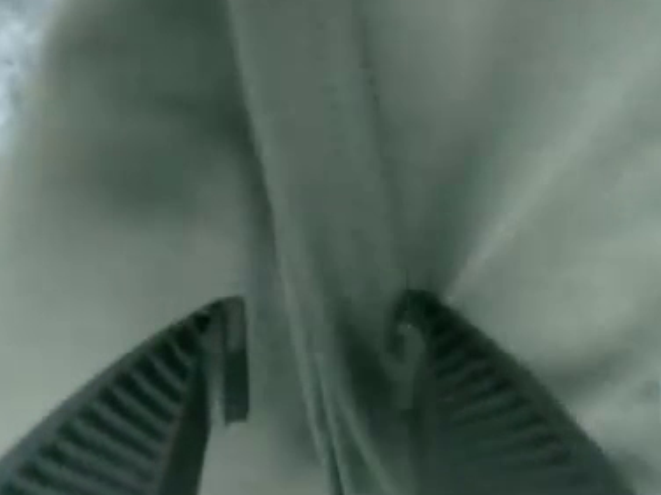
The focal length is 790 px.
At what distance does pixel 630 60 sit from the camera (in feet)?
0.448

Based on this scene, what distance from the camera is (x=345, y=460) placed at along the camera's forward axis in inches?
6.27

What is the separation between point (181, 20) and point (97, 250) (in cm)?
4.7

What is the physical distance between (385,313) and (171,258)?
4.2 centimetres

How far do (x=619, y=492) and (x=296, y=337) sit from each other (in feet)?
0.243

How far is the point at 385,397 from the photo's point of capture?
15.5 centimetres

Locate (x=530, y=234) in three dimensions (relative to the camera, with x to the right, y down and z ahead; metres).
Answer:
(0.036, -0.002, 0.146)

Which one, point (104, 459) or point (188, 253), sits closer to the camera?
point (104, 459)

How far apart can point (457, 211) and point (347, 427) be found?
0.047 meters

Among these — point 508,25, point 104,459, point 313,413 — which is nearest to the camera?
point 104,459

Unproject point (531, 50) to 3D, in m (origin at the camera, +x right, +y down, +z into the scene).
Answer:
(0.035, -0.034, 0.137)

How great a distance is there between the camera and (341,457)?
0.522 ft

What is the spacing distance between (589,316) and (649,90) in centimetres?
4.2

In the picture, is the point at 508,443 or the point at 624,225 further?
the point at 624,225

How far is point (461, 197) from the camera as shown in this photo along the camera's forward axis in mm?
145

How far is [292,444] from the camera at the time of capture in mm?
159

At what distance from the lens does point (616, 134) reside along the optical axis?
14.0 cm

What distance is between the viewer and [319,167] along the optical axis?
5.68 inches

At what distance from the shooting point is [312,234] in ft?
0.486

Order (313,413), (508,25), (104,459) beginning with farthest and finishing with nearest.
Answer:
(313,413) → (508,25) → (104,459)

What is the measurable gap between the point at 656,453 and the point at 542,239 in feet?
0.158

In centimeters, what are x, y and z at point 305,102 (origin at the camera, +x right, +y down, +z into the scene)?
(-0.5, -2.6, 14.1)
